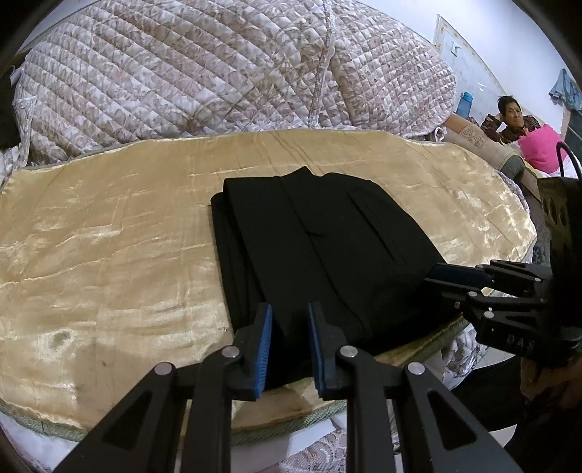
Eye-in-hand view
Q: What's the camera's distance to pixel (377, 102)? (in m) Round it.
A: That's 0.51 m.
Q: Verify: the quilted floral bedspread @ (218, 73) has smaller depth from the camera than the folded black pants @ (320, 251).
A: Nope
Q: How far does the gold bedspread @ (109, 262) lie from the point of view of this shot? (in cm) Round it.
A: 16 cm from the camera.
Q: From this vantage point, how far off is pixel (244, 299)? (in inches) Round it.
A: 6 in from the camera.
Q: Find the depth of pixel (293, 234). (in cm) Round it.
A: Close to 18 cm.
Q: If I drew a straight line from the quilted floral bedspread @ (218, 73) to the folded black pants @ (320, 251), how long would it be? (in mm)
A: The distance is about 446 mm.
